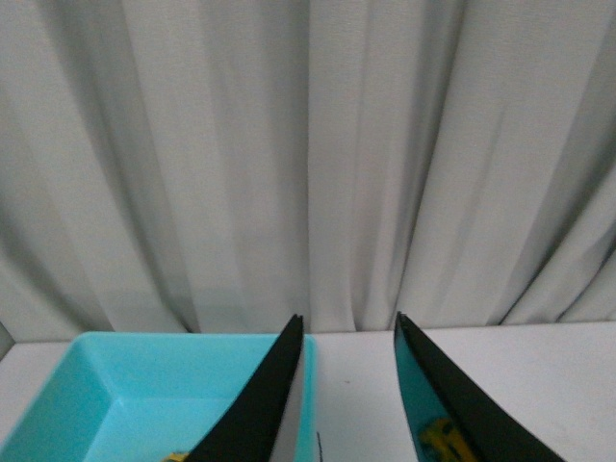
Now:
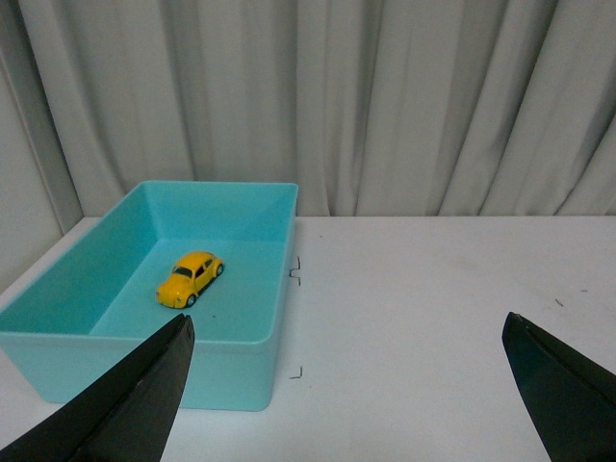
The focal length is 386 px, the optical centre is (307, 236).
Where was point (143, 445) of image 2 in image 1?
on the gripper
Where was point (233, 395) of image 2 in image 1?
out of view
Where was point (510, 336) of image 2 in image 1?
on the gripper
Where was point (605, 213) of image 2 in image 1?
out of view
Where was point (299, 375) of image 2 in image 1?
out of view
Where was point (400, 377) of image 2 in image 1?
out of view
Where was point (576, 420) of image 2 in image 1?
on the gripper
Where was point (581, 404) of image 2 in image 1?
on the gripper
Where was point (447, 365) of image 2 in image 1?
out of view
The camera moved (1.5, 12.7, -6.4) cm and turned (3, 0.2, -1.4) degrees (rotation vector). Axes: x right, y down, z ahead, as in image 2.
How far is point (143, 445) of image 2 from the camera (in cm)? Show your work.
Match in image 1: it moves with the camera, so can't triangulate
Estimated depth ≈ 7.7 cm
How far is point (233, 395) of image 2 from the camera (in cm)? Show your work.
Match in image 1: out of view, so can't triangulate
Estimated depth ≈ 34.5 cm
